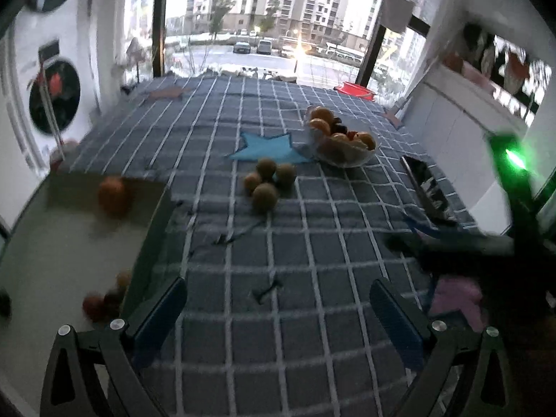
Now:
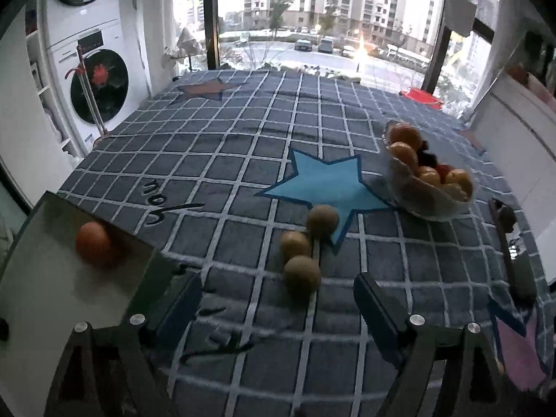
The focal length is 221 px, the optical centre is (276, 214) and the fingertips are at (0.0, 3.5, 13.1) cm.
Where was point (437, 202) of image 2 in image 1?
[346, 152]
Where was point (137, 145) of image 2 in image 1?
[121, 137]
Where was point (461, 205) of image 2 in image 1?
[365, 153]
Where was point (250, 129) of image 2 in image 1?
[210, 120]
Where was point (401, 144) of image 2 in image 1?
[317, 119]
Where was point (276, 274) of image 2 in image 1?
[243, 199]
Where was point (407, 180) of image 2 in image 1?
[322, 140]
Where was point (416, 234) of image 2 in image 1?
[335, 175]
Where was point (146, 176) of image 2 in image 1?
[137, 155]
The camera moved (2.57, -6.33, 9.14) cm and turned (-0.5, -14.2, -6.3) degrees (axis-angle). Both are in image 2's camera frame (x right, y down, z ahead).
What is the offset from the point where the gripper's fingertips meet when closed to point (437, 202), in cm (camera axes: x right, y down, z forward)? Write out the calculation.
Same point in image 1: (346, 152)
Lens distortion: too large to triangulate
Estimated depth ≈ 15.6 cm
Right of the camera ≈ 14.1 cm
Down from the camera ≈ -1.1 cm
Offset = (right, down, depth) - fingertips = (14.1, -1.1, 15.6) - (0.0, 3.5, 13.1) = (14.1, -4.6, 2.5) cm
Between the fingers? no
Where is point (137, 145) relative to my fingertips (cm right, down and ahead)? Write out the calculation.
Same point in image 1: (121, 137)
Lens distortion: too large to triangulate
Estimated depth ≈ 25.4 cm
Right of the camera ≈ -19.6 cm
Down from the camera ≈ -9.7 cm
Offset = (right, down, depth) - fingertips = (-19.6, -9.7, 25.4) - (0.0, 3.5, 13.1) = (-19.6, -13.2, 12.3) cm
Between the fingers? no
